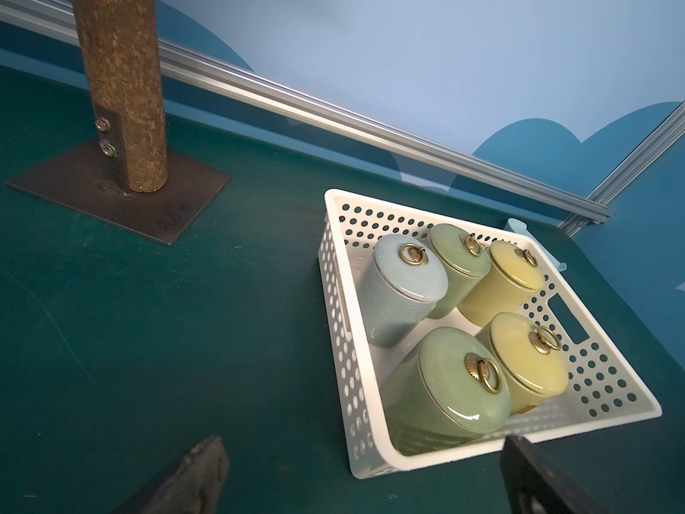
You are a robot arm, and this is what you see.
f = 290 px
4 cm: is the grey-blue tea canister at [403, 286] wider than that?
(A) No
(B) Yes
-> B
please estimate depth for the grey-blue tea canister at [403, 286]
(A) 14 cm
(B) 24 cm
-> B
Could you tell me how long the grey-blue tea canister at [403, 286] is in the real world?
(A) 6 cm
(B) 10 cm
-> B
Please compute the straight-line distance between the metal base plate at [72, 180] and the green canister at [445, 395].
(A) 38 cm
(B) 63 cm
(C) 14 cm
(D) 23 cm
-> A
